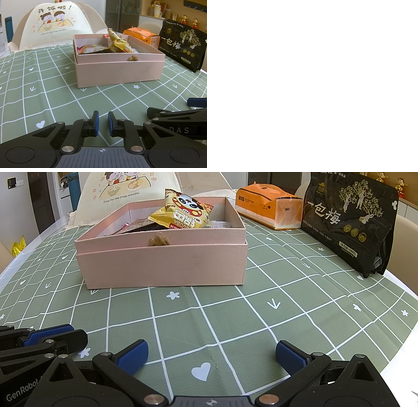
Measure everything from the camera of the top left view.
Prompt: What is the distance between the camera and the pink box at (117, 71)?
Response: It's about 22.7 cm away.

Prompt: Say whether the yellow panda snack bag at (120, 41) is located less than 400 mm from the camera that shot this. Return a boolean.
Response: true

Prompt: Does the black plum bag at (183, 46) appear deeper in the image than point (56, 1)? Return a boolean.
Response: false

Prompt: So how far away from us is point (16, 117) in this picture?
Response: I'd estimate 15.1 cm.

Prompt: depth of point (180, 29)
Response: 36.5 cm, roughly.

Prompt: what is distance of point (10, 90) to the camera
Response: Maybe 20.4 cm.

